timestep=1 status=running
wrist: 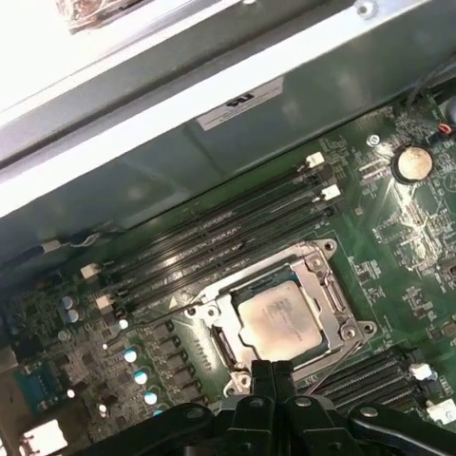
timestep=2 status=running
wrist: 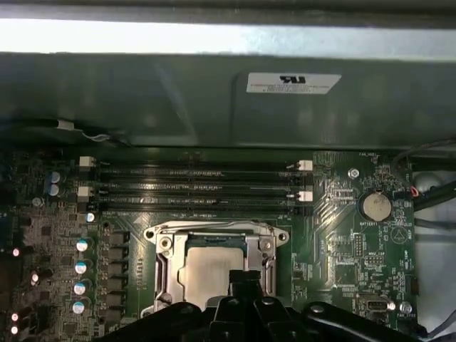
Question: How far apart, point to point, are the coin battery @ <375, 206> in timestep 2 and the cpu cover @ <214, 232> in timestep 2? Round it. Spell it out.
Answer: Five inches.

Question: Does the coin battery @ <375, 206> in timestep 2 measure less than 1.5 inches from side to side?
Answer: Yes.

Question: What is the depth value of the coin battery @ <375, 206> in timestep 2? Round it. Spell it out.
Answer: Eight inches.

